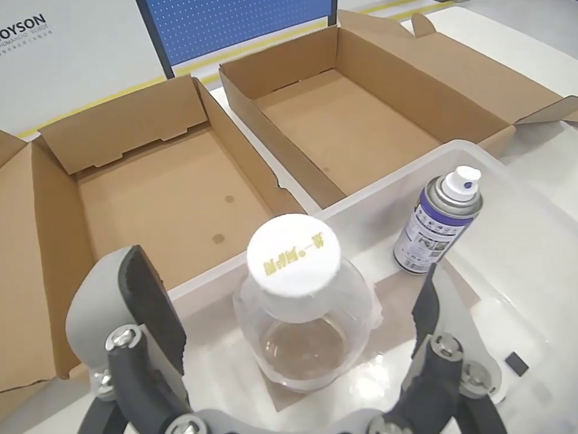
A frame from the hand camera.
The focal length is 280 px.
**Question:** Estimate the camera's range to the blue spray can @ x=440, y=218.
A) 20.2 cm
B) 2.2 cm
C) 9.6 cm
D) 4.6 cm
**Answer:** A)

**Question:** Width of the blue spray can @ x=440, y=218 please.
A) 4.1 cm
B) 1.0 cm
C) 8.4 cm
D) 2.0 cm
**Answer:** A)

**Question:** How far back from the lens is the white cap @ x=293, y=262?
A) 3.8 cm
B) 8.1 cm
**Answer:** B)

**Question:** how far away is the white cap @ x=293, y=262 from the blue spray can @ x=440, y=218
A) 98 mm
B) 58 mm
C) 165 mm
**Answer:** C)

